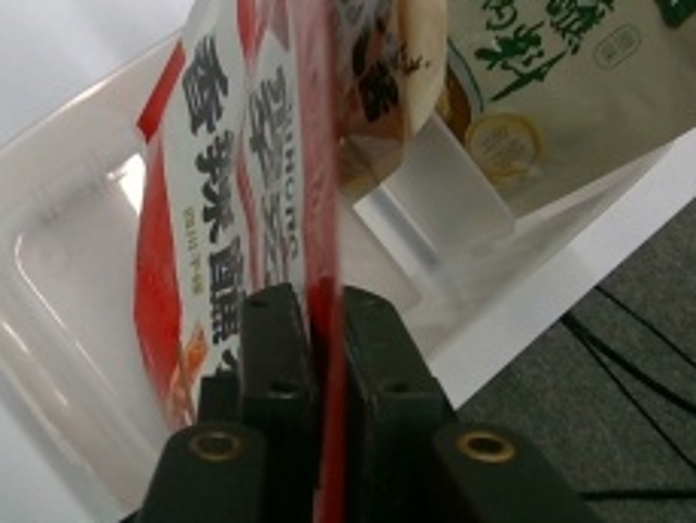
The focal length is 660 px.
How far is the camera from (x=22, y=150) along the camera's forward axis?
22.6cm

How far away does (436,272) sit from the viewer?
305mm

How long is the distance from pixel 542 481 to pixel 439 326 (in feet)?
0.657

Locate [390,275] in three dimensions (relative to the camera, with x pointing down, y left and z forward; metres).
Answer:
(0.006, -0.018, 0.300)

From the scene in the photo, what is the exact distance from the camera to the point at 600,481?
3.355 ft

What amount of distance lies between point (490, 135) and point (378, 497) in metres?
0.208

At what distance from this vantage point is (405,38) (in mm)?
160

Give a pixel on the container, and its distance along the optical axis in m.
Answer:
(7,238), 0.257 m

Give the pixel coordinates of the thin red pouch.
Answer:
[220, 162]

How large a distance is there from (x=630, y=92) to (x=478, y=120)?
54mm

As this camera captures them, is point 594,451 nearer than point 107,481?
No

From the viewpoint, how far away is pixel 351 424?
0.080m

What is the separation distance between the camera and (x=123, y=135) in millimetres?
275

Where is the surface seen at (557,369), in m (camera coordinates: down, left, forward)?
(0.164, -0.309, 1.036)

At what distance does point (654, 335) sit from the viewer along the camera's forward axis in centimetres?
109.3

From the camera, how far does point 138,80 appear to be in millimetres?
249

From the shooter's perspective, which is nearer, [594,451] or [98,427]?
[98,427]

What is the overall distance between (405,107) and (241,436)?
119mm
